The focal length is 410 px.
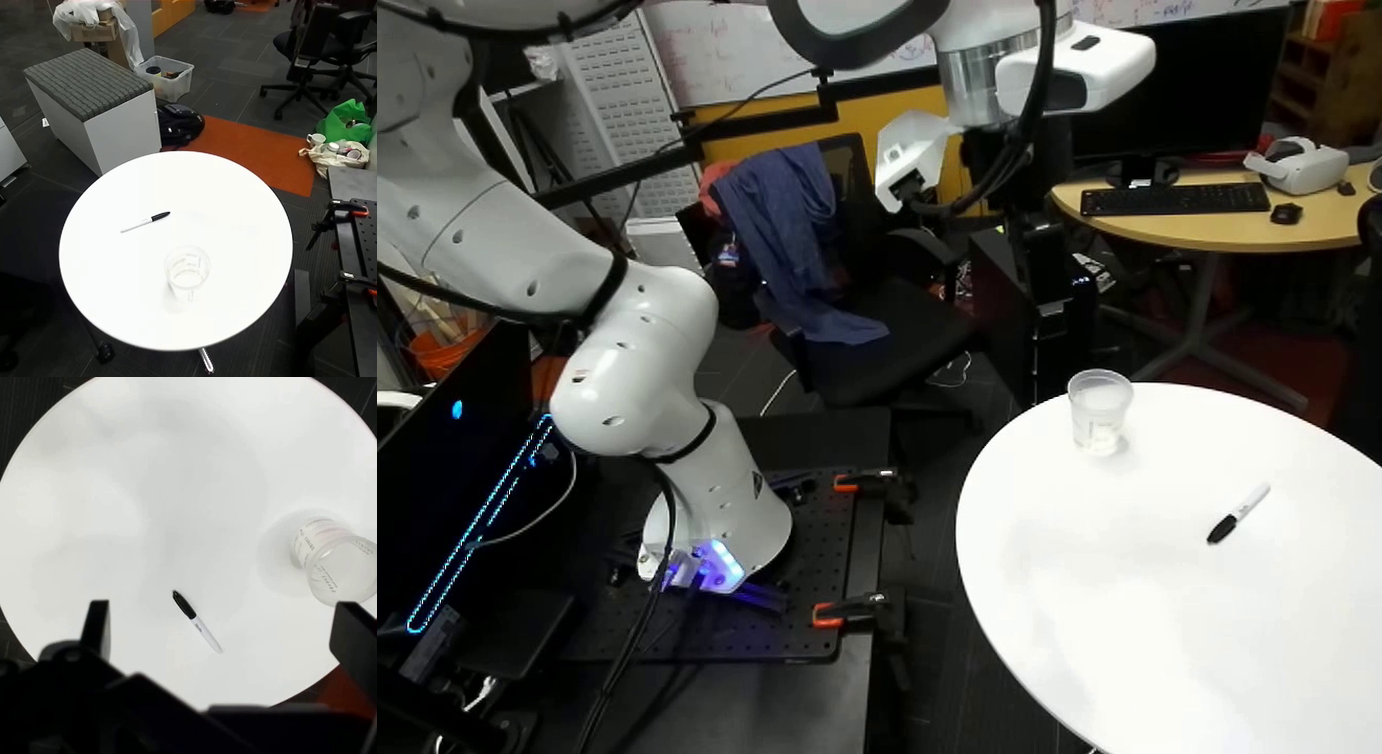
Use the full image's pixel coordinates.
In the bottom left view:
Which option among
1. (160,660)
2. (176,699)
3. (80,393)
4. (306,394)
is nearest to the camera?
(176,699)

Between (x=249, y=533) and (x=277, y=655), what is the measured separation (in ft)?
0.76

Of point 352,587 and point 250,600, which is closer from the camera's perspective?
point 352,587

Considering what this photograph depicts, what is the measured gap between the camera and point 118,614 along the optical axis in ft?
2.12

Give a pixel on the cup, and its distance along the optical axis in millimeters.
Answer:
(344, 563), 543 millimeters

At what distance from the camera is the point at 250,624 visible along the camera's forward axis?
67.6cm

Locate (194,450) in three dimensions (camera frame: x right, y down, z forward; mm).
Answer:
(7, -150, 542)

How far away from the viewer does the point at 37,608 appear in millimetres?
629

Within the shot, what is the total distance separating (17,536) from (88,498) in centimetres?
12.2

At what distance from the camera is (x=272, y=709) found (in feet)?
0.33

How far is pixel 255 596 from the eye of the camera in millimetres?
652

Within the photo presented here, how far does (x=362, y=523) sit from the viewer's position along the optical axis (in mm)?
614

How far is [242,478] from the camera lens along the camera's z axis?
56.5 cm

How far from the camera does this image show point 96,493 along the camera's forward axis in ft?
1.82

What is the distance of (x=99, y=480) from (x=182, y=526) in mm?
133

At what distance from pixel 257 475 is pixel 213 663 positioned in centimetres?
32.3

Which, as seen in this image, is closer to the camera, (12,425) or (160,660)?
(160,660)

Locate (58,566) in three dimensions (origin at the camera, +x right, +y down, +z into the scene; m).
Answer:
(-0.196, 0.002, 0.601)

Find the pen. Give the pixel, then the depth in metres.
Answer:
[198, 622], 0.662 metres
